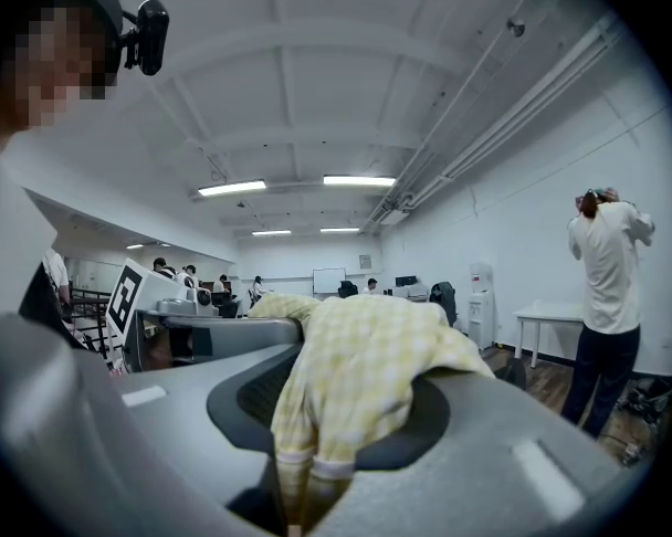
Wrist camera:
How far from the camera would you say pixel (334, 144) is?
Measured from the camera, pixel (334, 144) is 247.2 cm away.

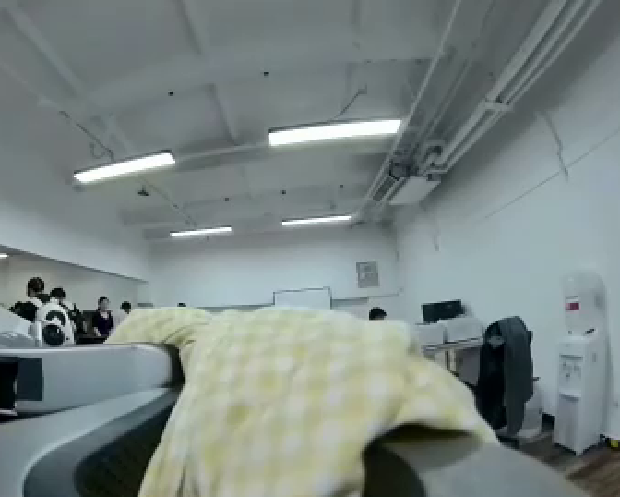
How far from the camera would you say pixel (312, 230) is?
Measured from the camera, pixel (312, 230) is 539.1 cm away.

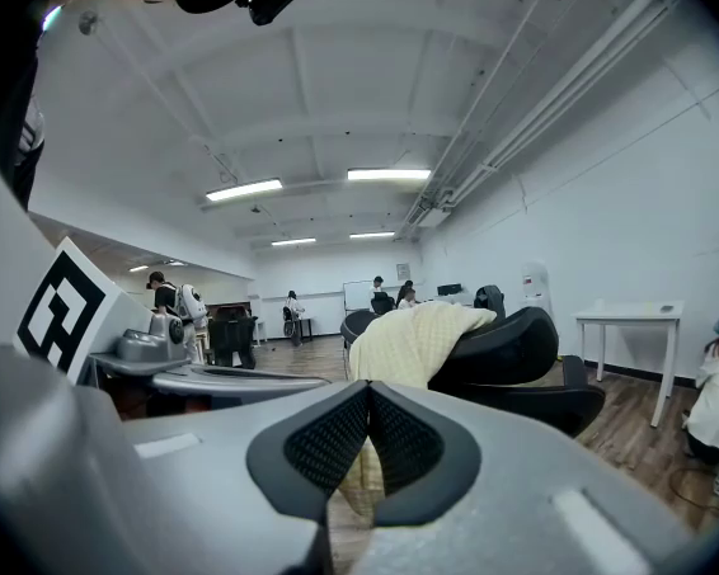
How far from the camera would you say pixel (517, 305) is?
Measured from the camera, pixel (517, 305) is 234.1 cm away.

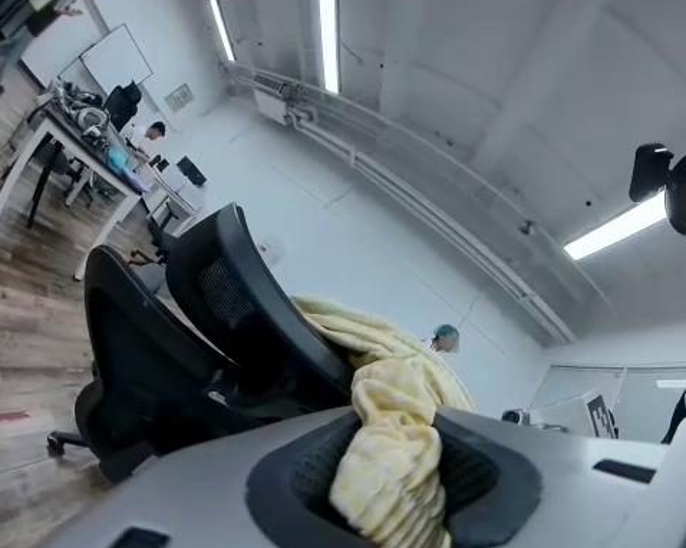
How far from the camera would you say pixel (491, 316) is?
Measured from the camera, pixel (491, 316) is 236.6 cm away.

